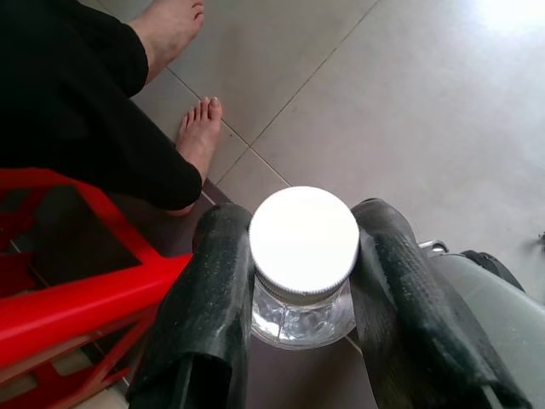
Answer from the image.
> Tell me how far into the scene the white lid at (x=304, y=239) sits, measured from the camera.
0.081 meters
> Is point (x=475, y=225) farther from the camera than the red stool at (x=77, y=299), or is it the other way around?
point (x=475, y=225)
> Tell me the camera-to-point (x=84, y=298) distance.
0.407 meters
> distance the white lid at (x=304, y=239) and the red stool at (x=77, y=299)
0.411 meters
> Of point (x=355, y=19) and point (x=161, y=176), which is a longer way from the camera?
point (x=355, y=19)
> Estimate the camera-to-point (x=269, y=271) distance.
0.078 meters
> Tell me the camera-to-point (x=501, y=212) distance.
0.570 meters
